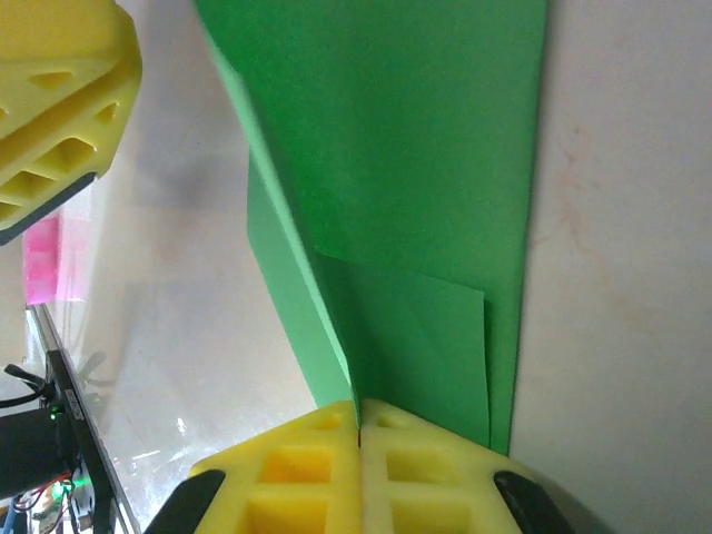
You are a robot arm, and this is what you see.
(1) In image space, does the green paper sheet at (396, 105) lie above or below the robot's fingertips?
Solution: above
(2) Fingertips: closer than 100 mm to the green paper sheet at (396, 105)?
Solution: yep
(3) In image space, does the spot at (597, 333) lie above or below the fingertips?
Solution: above
